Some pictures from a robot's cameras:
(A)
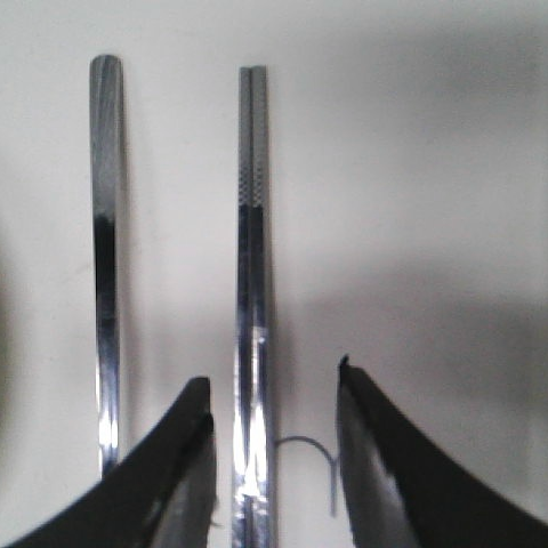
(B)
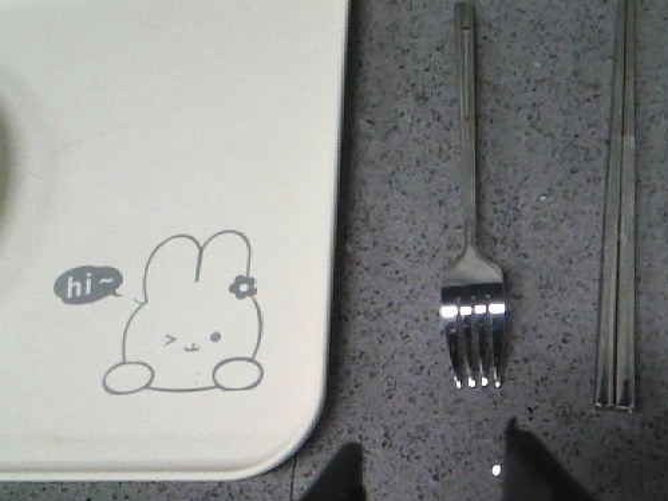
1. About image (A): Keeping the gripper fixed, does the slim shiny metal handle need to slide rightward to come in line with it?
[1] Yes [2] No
[1]
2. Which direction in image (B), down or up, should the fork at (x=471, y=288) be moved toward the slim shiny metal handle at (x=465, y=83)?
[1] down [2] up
[2]
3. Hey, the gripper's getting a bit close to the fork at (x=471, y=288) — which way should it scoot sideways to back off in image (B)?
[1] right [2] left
[2]
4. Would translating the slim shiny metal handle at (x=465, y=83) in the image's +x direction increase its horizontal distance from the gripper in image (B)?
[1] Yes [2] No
[1]
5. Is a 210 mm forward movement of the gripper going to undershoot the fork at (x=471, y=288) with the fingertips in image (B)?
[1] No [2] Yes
[1]
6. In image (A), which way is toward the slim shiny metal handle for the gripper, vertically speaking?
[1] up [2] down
[1]
